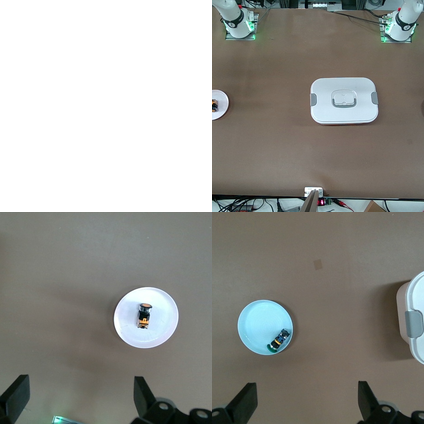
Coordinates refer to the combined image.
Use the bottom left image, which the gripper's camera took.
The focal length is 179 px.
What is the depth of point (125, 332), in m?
0.55
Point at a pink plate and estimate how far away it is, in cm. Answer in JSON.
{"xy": [163, 333], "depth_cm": 54.0}
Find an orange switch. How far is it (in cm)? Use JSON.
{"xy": [145, 315], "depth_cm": 49.4}
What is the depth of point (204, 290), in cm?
50.4
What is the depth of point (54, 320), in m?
0.56
